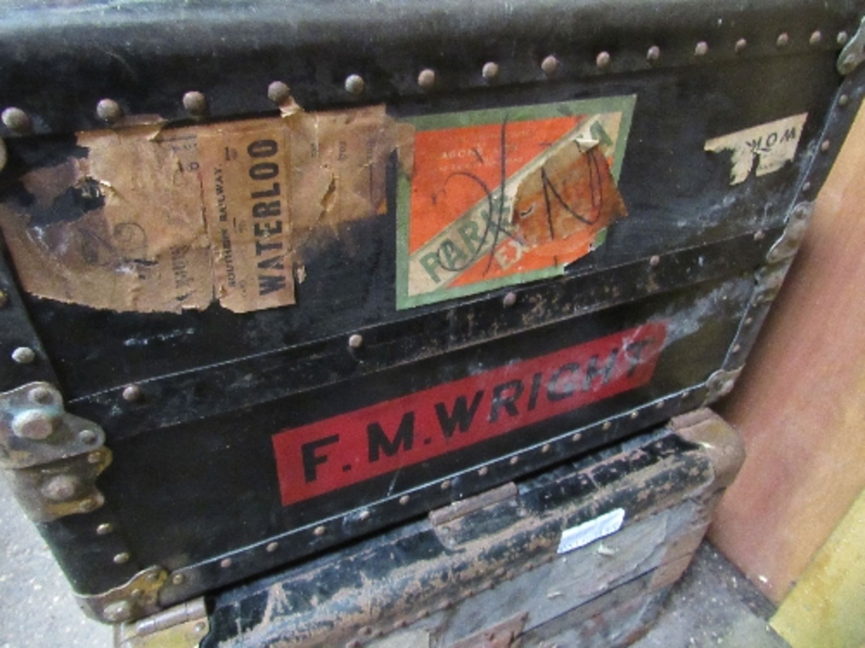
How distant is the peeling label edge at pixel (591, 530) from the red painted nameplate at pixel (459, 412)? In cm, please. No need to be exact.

22cm

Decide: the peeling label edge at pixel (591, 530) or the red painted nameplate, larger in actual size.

the red painted nameplate

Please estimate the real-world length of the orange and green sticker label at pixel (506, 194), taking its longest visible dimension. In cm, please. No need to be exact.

20cm

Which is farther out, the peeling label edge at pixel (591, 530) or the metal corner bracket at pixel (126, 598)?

the peeling label edge

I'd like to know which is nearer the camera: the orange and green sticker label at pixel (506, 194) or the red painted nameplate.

the orange and green sticker label

